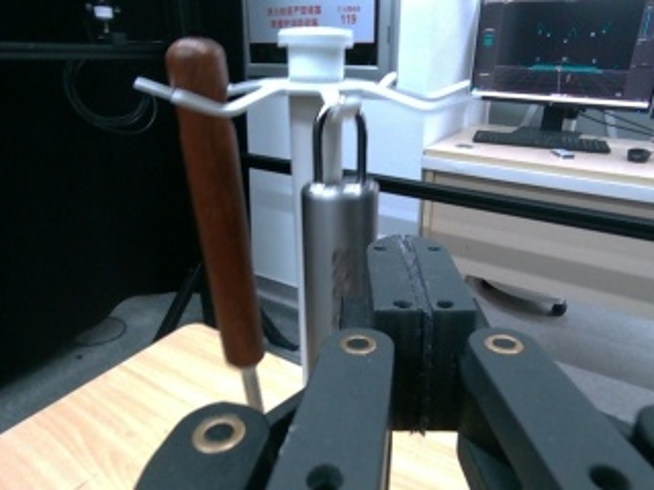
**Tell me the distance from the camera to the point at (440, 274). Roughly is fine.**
9 cm

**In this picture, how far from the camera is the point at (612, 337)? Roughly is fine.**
162 cm

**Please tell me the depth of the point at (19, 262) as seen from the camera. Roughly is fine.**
136 cm

